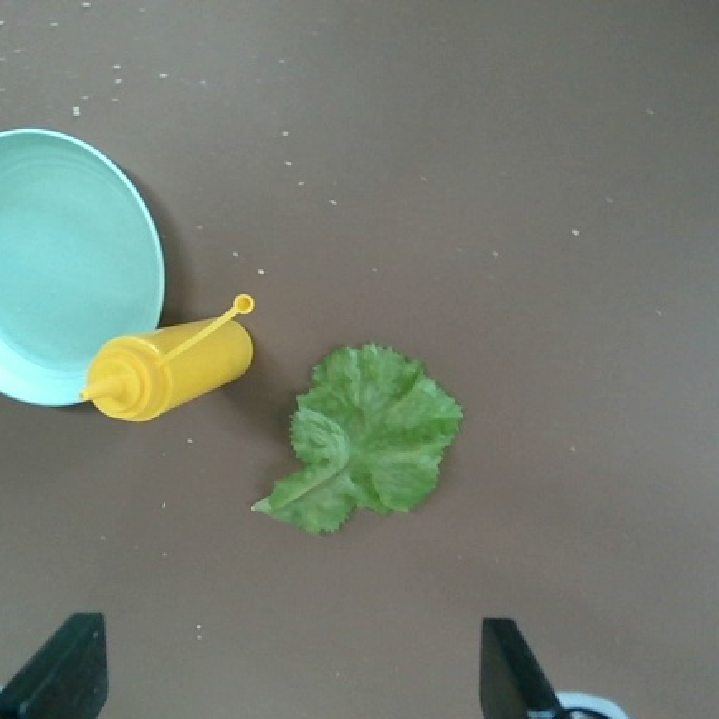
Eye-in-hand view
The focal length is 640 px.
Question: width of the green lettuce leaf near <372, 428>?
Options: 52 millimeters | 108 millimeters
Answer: 108 millimeters

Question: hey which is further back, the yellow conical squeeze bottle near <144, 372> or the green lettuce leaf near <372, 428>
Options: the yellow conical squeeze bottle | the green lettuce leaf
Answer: the green lettuce leaf

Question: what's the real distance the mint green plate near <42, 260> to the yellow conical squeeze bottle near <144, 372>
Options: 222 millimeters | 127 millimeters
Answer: 222 millimeters

